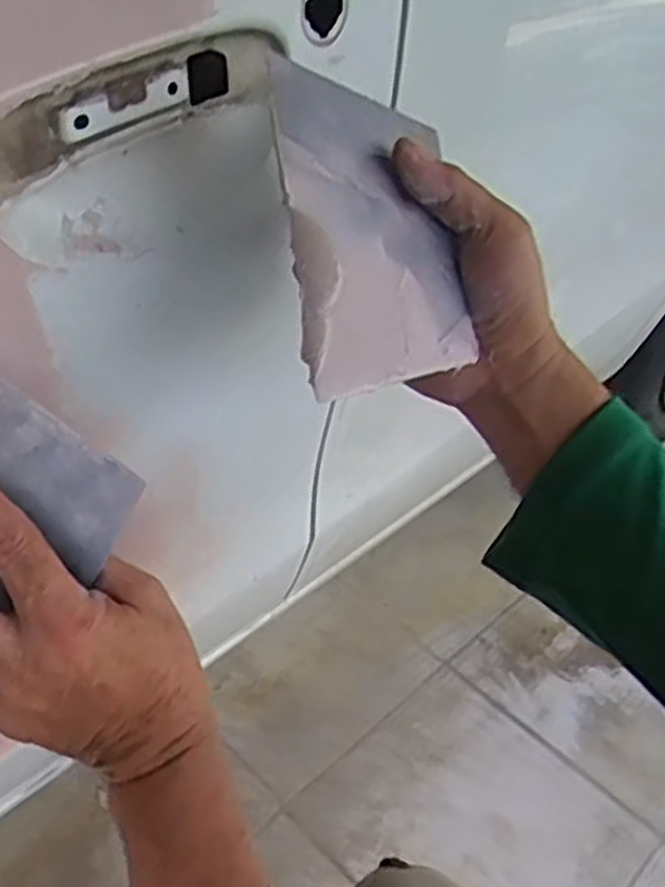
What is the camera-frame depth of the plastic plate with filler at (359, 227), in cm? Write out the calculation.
Edges: (275, 54), (342, 399)
Real size across the view: about 15.2 cm
Apparent size = sqrt((342 - 275)^2 + (399 - 54)^2) = 351 px
Focal length: about 820 px
Distance = focal length * real size / apparent size = 820 * 15.2 / 351 = 35.5 cm
